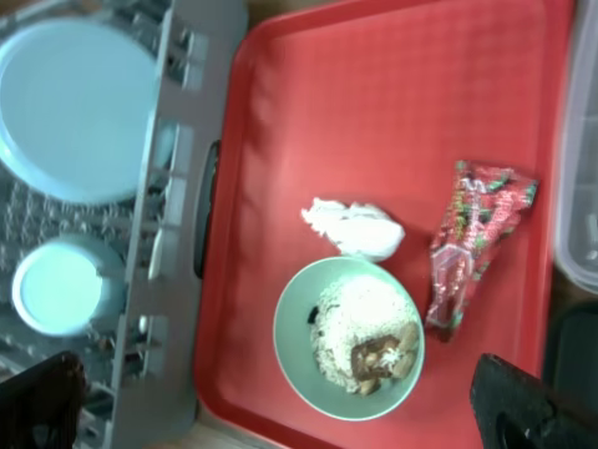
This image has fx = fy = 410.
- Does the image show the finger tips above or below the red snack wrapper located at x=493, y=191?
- Below
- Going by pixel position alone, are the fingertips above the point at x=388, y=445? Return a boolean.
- True
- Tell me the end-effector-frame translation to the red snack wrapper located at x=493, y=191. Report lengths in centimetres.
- 16 centimetres to the right / 3 centimetres down / 21 centimetres forward
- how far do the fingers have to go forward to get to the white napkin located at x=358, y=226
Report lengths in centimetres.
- 22 centimetres
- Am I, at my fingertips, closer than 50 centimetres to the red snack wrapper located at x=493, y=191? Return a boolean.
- True
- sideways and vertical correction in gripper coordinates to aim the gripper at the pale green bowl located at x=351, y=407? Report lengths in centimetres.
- 6 centimetres to the right / 19 centimetres down
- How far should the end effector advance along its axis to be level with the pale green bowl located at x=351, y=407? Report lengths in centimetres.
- 15 centimetres
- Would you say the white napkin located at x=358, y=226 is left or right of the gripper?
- Right
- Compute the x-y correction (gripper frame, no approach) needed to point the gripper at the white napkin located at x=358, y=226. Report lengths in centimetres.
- 6 centimetres to the right / 6 centimetres down
